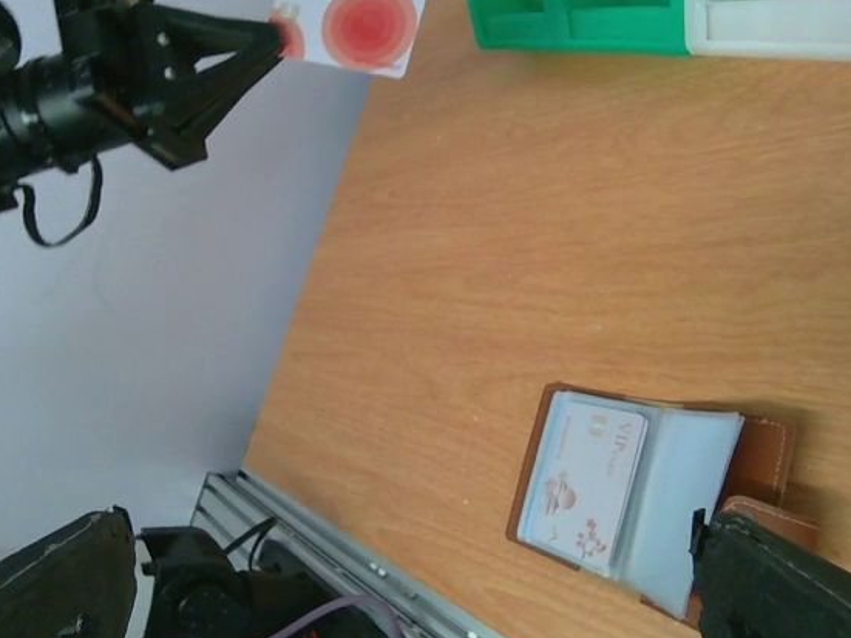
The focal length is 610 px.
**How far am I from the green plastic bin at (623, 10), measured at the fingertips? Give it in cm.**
41.6

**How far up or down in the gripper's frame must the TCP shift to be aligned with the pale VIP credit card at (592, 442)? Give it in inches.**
down: 5.5

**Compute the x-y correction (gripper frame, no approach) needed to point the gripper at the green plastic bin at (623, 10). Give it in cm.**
right: 13.9 and up: 8.9

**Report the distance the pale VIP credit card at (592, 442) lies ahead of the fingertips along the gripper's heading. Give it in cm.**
21.8

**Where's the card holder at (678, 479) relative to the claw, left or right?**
right

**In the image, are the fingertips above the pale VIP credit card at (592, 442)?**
no

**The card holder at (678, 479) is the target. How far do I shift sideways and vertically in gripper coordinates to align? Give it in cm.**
right: 13.1 and down: 12.3

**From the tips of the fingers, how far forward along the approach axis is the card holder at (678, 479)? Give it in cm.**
16.5

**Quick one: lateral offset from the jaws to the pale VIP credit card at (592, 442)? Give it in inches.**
right: 4.1

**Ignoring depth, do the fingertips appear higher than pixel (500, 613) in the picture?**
yes

